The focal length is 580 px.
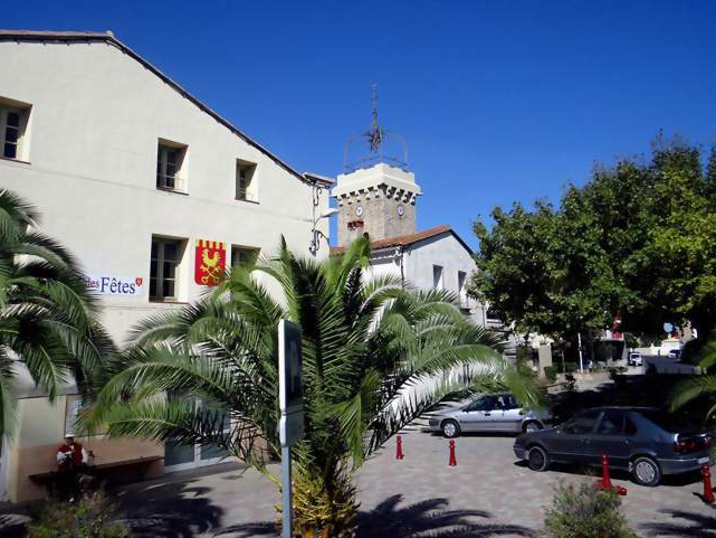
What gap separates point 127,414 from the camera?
23.0 ft

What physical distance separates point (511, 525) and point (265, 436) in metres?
5.09

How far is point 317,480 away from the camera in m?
7.30

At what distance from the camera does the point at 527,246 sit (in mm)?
19849

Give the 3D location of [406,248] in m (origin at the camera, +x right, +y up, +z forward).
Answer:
(2.04, 0.85, 24.60)

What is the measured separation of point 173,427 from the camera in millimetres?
7279

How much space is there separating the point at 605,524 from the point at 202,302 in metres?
5.69

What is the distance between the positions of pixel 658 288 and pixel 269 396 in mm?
13611

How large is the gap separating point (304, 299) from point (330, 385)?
111 centimetres

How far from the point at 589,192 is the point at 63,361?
17338 mm

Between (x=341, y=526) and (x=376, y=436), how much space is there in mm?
1198

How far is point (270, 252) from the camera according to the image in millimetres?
17279

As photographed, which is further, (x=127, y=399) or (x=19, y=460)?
(x=19, y=460)

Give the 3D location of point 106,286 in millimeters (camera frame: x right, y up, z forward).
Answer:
(-5983, -426, 13815)

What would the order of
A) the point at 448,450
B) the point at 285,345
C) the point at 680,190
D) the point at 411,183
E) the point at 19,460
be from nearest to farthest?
the point at 285,345 → the point at 19,460 → the point at 680,190 → the point at 448,450 → the point at 411,183

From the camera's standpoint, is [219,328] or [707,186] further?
[707,186]

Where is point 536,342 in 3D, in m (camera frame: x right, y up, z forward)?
(14.69, -6.06, 47.73)

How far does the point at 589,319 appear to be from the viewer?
732 inches

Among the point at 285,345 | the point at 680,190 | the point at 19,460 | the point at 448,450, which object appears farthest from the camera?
the point at 448,450

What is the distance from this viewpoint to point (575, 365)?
49236 mm

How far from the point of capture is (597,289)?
18070 millimetres

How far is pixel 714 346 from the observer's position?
303 inches

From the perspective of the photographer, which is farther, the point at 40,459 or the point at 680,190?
the point at 680,190
